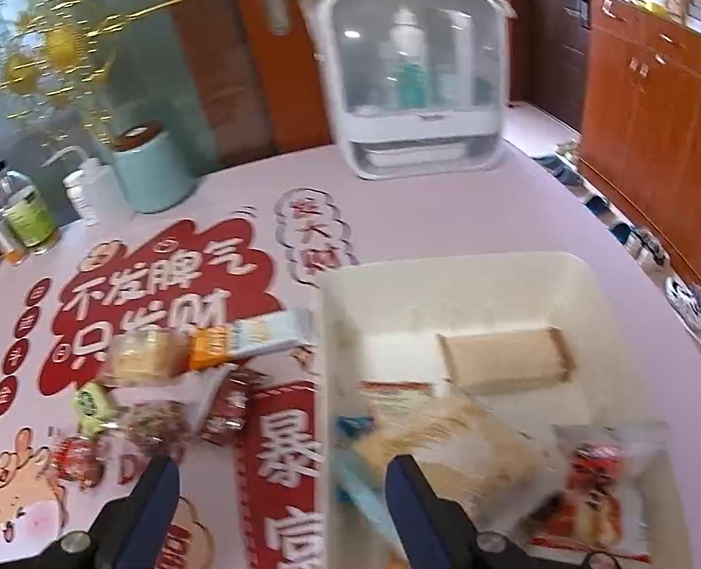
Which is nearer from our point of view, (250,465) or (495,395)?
(250,465)

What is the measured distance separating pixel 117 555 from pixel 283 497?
0.844 feet

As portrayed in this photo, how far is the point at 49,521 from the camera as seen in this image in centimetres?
25.9

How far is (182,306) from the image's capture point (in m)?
0.451

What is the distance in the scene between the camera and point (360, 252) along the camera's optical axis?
1.603ft

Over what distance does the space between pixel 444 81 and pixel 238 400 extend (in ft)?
1.605

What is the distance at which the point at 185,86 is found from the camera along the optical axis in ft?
2.043

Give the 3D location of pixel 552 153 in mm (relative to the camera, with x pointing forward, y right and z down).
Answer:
(2192, 1244, -834)

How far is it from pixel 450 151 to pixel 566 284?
0.309 m

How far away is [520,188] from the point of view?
0.574m

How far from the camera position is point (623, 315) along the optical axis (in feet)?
1.289

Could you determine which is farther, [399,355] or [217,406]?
[399,355]

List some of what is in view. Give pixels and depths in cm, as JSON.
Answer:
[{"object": "white pump bottle", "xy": [91, 193], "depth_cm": 55.6}, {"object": "white cabinet", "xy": [408, 76], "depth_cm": 52.1}, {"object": "brown wafer pack", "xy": [505, 359], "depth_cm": 35.0}, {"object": "red pack", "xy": [591, 503], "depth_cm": 19.4}, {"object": "white bin", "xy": [575, 279], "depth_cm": 33.9}, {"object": "mint canister", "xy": [147, 169], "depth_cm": 56.3}]

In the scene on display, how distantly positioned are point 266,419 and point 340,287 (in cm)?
13.2

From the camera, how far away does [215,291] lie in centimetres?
46.4

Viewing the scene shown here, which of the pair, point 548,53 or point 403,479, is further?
point 548,53

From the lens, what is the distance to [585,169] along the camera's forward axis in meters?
1.952

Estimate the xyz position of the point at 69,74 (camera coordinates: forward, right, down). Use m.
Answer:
(0.509, -0.446, -0.390)
